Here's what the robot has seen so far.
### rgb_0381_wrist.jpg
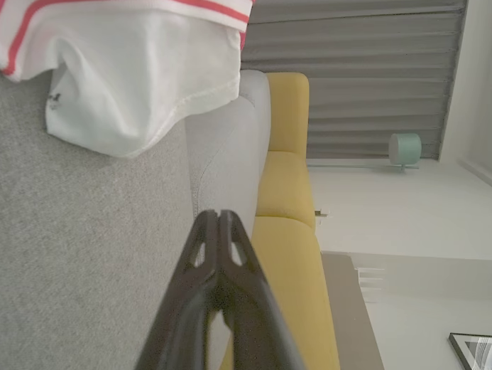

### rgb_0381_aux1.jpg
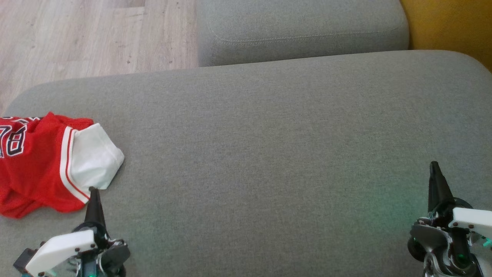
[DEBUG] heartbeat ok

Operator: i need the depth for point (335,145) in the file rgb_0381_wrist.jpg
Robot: ~3.81 meters.
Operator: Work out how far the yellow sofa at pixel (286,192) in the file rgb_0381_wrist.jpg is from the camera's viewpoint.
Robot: ~2.08 meters.
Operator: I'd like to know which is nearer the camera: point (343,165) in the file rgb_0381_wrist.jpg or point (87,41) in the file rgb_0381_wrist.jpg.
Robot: Point (87,41) in the file rgb_0381_wrist.jpg.
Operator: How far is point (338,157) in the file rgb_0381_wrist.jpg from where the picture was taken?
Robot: ~3.86 meters.
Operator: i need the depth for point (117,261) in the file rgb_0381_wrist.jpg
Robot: ~0.21 meters.
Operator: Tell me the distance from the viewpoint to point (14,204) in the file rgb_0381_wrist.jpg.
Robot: ~0.13 meters.
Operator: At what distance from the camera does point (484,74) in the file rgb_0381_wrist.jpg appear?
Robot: ~3.41 meters.
